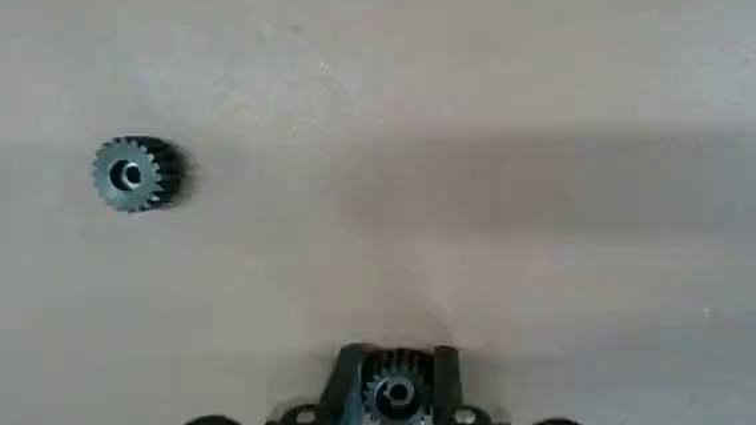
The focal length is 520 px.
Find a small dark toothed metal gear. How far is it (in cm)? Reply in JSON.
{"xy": [137, 168], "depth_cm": 14.7}
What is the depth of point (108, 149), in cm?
14.3
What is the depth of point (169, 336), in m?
0.160
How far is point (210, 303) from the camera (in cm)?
15.8
